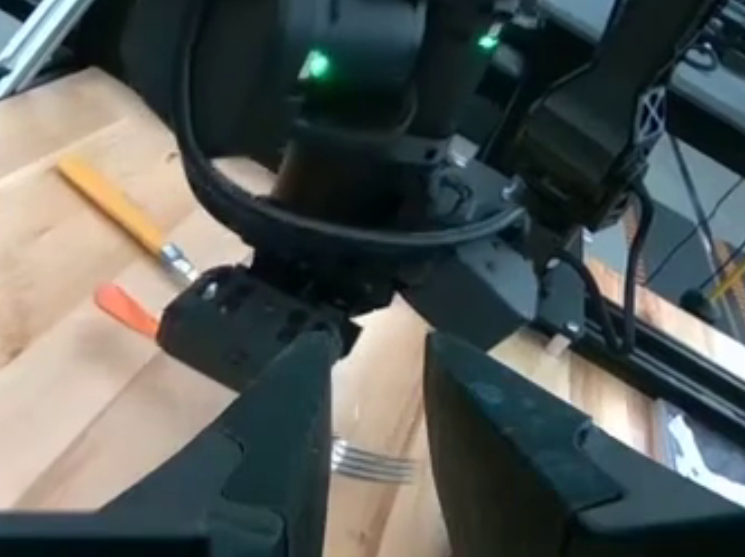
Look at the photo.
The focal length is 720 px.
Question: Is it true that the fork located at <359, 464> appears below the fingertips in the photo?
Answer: Yes.

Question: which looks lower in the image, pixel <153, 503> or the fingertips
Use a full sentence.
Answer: Pixel <153, 503> is lower in the image.

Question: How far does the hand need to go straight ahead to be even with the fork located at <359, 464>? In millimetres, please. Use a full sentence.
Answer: Looking down the gripper's axis, the fingertips are behind the fork located at <359, 464> by 200 mm.

